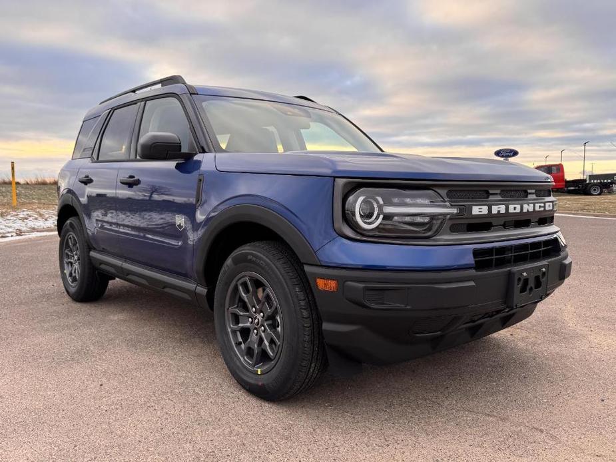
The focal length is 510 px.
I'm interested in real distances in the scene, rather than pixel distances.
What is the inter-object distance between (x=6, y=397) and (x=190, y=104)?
7.04 feet

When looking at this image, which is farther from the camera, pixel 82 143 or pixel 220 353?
pixel 82 143

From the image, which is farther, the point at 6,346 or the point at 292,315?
the point at 6,346

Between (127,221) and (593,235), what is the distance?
916 cm

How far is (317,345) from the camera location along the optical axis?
2602mm

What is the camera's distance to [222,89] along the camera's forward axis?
3900 millimetres

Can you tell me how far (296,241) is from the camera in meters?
2.53

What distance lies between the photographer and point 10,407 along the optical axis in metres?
2.81

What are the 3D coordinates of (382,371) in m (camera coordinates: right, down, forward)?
(0.48, 0.91, 3.31)

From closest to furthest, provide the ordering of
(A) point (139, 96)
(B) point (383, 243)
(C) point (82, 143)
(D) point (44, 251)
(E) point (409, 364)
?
(B) point (383, 243), (E) point (409, 364), (A) point (139, 96), (C) point (82, 143), (D) point (44, 251)

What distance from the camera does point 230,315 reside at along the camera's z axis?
3074 millimetres

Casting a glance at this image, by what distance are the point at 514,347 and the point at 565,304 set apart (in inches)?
60.6

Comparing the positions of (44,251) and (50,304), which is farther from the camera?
(44,251)

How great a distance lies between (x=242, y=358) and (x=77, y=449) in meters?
0.97

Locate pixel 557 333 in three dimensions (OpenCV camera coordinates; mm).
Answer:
(1986, 813, 4082)

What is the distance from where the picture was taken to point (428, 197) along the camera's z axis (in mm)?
2416

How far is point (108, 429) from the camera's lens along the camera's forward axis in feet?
8.44

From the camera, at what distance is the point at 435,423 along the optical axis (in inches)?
104

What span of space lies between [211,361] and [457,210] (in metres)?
1.98

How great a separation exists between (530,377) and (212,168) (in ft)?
7.76

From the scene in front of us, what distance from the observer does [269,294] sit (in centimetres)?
280

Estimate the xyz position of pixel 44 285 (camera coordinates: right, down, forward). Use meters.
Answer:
(-3.04, 0.63, 5.92)

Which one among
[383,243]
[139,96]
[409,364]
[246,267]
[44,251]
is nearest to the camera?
[383,243]
